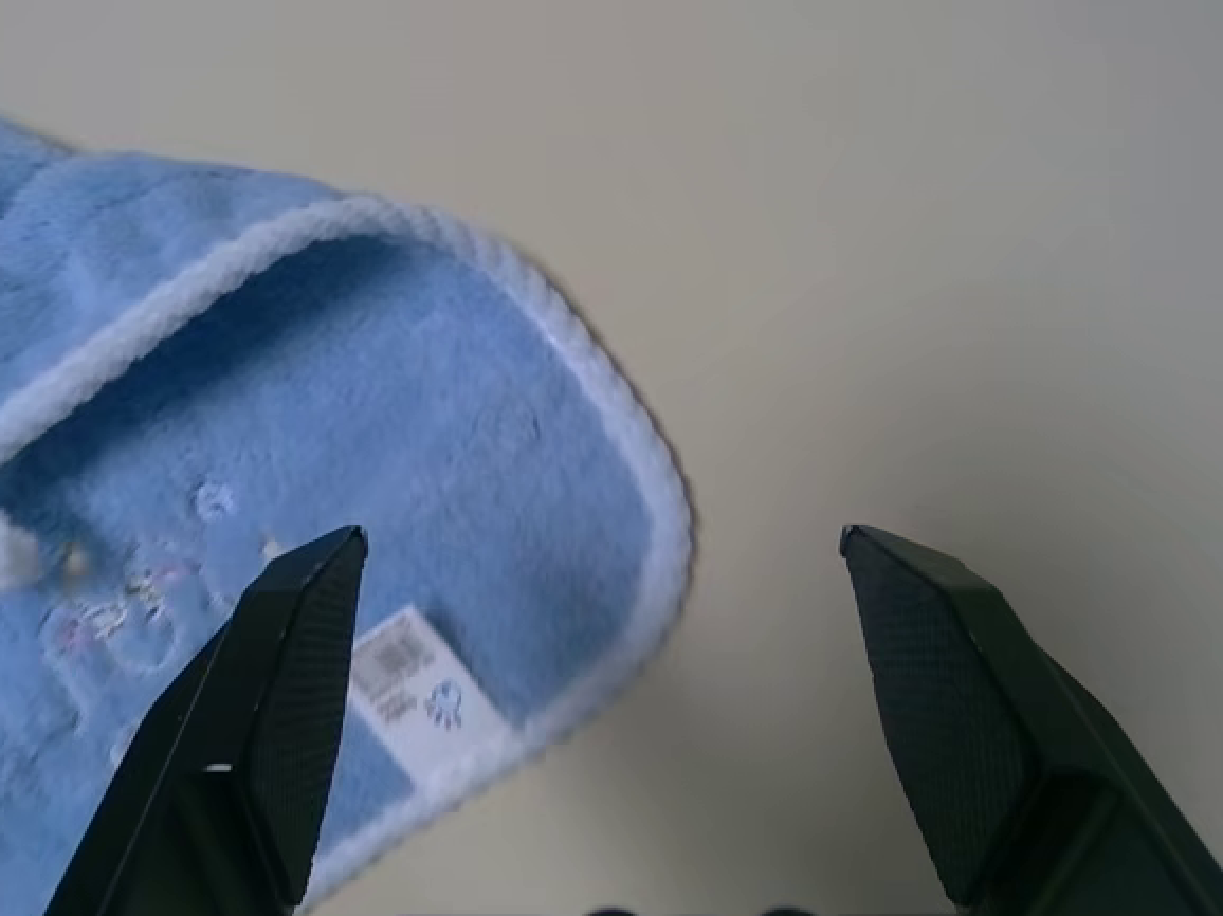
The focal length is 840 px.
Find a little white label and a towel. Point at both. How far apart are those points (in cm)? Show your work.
Little white label: at (411, 688), depth ≈ 17.9 cm
Towel: at (153, 371), depth ≈ 18.8 cm
Difference across the image ≈ 9.2 cm
Depth difference = 18.8 - 17.9 = 0.9 cm
Straight-line distance = √(difference across the image² + depth difference²) = √(9.2² + 0.9²) = 9.2 cm
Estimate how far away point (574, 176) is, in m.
0.19
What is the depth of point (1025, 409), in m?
0.18
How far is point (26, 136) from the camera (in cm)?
20.3
